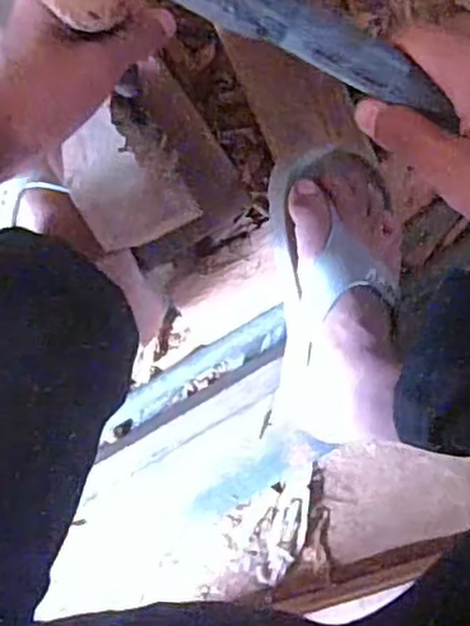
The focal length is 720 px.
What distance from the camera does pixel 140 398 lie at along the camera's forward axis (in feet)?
2.516

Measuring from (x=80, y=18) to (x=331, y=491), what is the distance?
1.789 ft

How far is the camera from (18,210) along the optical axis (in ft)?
2.039

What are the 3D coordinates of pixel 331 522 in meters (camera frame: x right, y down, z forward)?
(0.107, 0.224, 0.787)

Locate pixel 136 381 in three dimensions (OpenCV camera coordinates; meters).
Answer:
(-0.094, 0.066, 0.754)

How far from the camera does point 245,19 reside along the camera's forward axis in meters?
0.299

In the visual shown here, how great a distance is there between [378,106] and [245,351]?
0.450 meters

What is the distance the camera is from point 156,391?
2.494ft

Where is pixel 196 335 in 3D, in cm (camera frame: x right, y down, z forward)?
(-3.5, 2.1, 74.4)

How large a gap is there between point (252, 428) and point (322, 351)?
0.592 feet

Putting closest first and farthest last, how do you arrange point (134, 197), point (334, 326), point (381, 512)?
point (134, 197) < point (334, 326) < point (381, 512)

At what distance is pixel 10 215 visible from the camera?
62.9 cm

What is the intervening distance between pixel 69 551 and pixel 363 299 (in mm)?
430

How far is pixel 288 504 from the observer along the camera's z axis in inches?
30.89

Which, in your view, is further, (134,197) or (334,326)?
(334,326)

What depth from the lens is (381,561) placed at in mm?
765

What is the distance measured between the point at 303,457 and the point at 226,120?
14.01 inches

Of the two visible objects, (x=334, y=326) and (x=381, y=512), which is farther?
(x=381, y=512)

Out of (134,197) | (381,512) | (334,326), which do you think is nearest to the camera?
(134,197)

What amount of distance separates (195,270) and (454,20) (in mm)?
358

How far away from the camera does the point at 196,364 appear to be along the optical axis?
755mm

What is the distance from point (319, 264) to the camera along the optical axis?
1.981ft
